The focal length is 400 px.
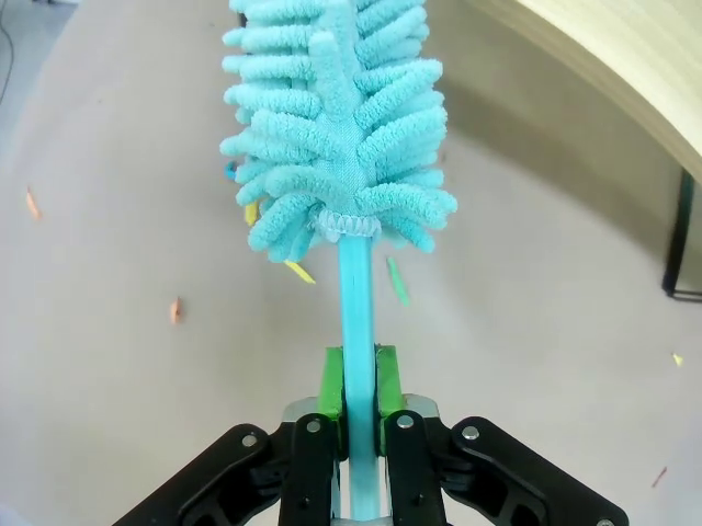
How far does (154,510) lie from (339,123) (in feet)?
0.367

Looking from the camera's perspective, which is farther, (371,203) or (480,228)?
(480,228)

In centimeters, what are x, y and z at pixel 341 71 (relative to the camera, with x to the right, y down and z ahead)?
(-0.3, -5.5, 10.1)

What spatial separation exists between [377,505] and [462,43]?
0.981 ft

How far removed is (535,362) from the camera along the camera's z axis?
0.282 metres

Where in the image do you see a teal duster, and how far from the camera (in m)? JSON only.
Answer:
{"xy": [335, 133], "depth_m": 0.106}

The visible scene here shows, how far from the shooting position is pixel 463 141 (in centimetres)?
26.4

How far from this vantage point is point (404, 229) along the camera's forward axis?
12.5 centimetres

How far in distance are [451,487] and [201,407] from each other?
20.2 cm

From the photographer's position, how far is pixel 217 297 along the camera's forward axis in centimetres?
24.5

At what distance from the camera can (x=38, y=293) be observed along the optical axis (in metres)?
0.224

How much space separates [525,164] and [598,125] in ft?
0.313

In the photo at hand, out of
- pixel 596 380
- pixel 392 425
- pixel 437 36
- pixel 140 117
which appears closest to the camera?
pixel 392 425

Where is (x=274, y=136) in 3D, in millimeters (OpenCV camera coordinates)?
(-22, -37, 105)

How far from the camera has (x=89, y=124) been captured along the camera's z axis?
22.3 cm

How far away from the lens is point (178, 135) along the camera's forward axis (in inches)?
9.22

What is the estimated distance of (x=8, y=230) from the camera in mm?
216

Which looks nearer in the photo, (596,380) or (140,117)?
(140,117)
